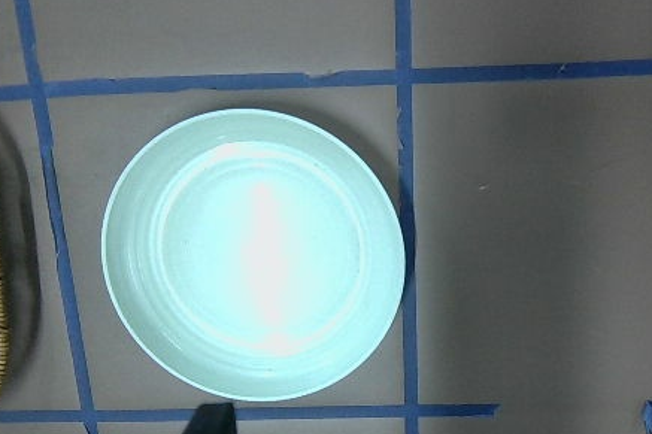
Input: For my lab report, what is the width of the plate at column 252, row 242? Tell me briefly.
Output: Probably around 0.198 m.
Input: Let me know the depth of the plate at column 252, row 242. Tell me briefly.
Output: Somewhere near 0.472 m.
